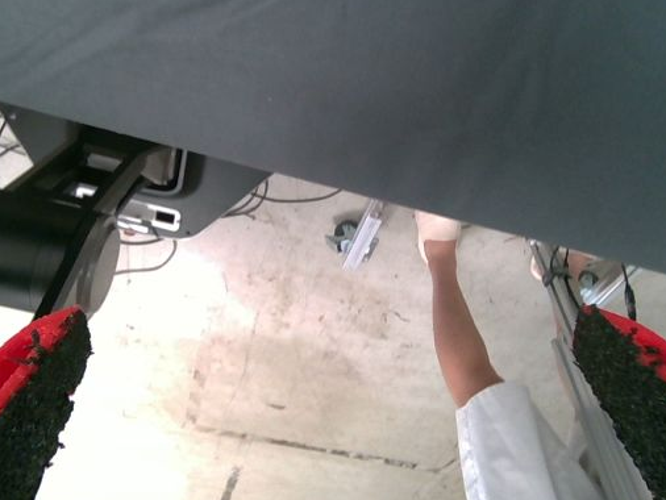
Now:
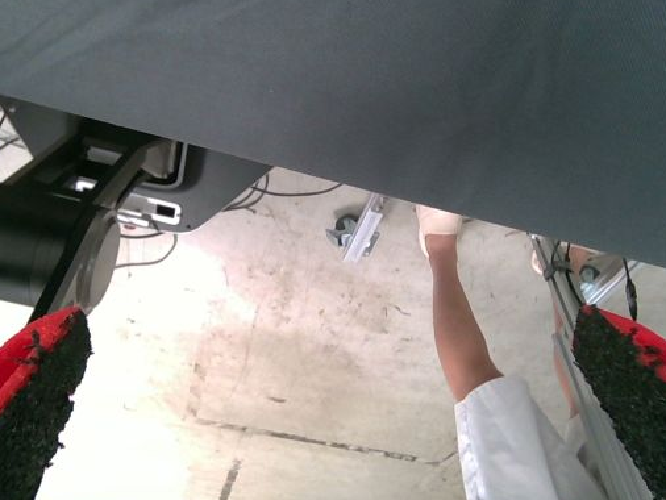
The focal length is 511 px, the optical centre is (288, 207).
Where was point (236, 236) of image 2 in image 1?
[235, 242]
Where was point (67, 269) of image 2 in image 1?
[68, 274]
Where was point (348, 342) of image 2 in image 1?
[347, 348]
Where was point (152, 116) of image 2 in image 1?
[152, 123]
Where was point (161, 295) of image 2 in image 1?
[160, 301]
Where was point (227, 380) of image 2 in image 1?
[226, 387]
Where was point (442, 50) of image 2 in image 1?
[437, 59]
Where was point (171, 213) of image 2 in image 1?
[171, 220]
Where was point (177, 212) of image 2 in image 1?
[176, 218]
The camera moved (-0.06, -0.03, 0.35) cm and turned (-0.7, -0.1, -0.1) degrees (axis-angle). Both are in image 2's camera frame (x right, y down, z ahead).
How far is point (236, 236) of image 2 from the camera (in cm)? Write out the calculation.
Same point in image 1: (235, 242)
Lens distortion: small
With the camera's turn undone = (235, 242) rotated by (0.7, 0.1, 0.1) degrees = (236, 236)
Parallax in x = 236 - 236 = 0 px, too small to triangulate
Depth ≈ 151.6 cm
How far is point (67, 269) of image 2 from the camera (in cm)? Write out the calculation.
Same point in image 1: (68, 274)
Lens distortion: small
With the camera's turn undone = (68, 274) rotated by (0.7, 0.1, 0.1) degrees = (69, 267)
Parallax in x = 69 - 67 = 2 px, too small to triangulate
Depth ≈ 47.3 cm
